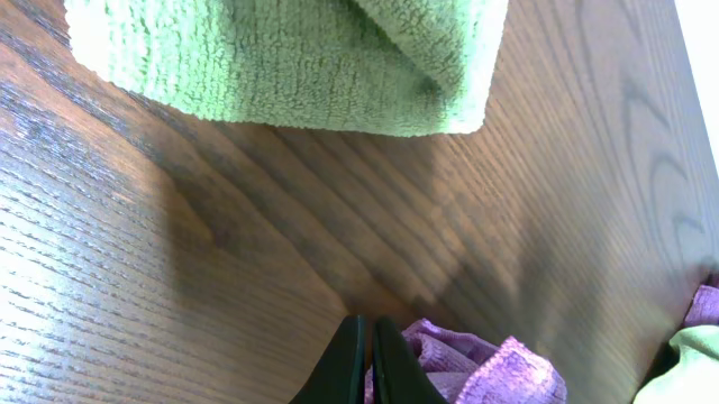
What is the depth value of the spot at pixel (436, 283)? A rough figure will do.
About 20 centimeters
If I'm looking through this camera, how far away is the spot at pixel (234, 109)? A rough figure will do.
About 12 centimeters
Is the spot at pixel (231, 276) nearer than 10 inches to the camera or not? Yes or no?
Yes
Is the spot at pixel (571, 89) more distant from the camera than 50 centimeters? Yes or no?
No
